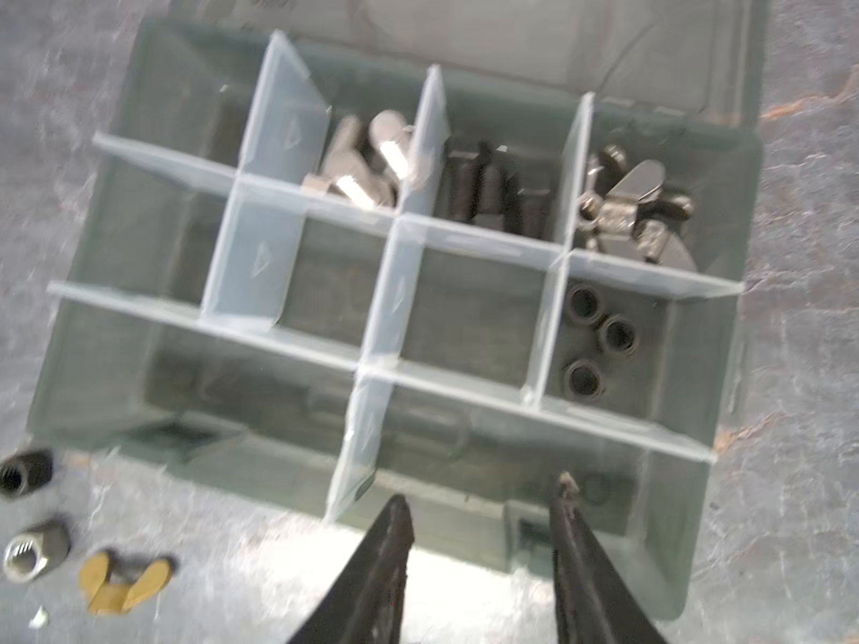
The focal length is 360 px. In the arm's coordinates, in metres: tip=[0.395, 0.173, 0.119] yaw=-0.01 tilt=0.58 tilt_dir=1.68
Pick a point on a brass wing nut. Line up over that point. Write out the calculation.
Brass wing nut: pixel (110, 598)
Going straight down, the gripper lands at: (487, 431)
Error right in the picture ≈ -0.201 m
Error up in the picture ≈ -0.080 m
Picture right, in the arm's axes = (cos(yaw), sin(yaw)) = (cos(-0.01), sin(-0.01)) = (1.000, -0.010)
Picture up, in the arm's axes = (-sin(yaw), cos(yaw)) = (0.010, 1.000)
Move = error right · picture right + error up · picture up = -0.201 · (1.000, -0.010) + (-0.080) · (0.010, 1.000) = (-0.202, -0.078) m
New position = tip + move = (0.395, 0.173) + (-0.202, -0.078) = (0.193, 0.095) m
Length of the move = √((-0.202)² + (-0.078)²) = 0.217 m
Lined up before moving (within 0.02 m)? 0.217 ≥ 0.02, so no
